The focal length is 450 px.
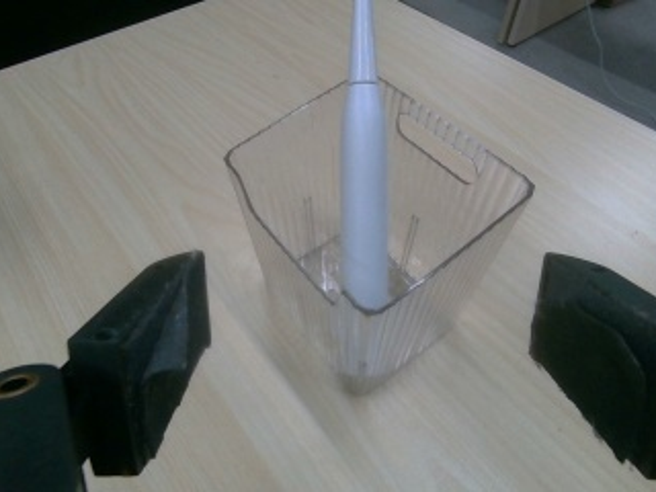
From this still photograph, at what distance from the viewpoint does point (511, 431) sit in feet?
0.766

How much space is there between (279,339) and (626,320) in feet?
0.700

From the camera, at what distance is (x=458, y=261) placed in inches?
6.72

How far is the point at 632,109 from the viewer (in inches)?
53.02

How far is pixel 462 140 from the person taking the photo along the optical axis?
0.652ft

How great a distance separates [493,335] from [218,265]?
179 millimetres

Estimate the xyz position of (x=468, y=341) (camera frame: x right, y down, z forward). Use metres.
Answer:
(0.083, 0.056, 0.263)

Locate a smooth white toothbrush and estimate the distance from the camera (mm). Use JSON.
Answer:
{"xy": [363, 206], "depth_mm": 217}

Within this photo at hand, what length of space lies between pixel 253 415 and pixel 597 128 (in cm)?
36.2

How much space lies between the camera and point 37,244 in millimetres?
308

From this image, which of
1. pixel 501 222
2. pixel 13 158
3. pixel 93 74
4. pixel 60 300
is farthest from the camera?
pixel 93 74

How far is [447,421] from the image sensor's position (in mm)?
236

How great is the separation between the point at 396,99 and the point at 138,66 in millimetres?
328

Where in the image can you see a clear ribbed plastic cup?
[429, 269]

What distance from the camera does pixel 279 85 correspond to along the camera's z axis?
419 millimetres

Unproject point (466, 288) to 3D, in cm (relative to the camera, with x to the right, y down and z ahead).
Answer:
(6.6, 2.0, 21.3)

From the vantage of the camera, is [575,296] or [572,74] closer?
[575,296]

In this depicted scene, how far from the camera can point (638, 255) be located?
11.79 inches

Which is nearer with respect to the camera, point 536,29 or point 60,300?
point 60,300
